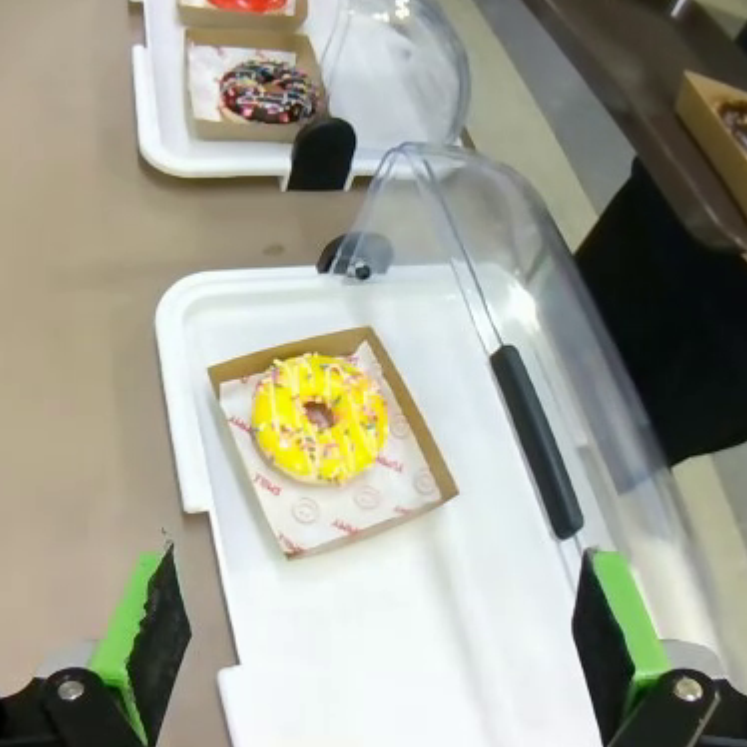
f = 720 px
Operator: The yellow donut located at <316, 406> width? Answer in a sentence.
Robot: My estimate is 9.2 centimetres.
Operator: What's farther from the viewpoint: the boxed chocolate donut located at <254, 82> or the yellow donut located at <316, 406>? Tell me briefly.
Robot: The boxed chocolate donut, by depth.
